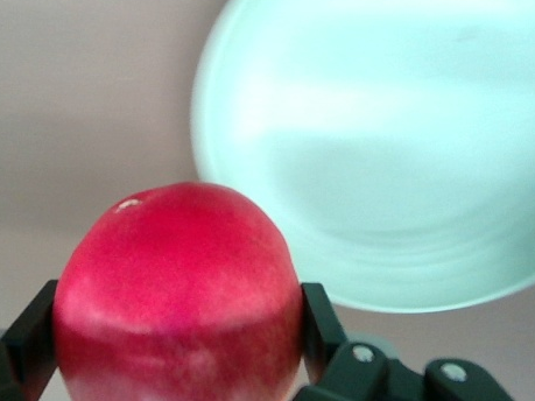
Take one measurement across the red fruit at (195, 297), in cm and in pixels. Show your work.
True size ≈ 7.0 cm
Edges: (55, 297), (302, 297)
Apparent size = 302 − 55 = 247 px
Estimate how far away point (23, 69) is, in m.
0.272
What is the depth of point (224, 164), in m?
0.260
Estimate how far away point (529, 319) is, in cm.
28.5
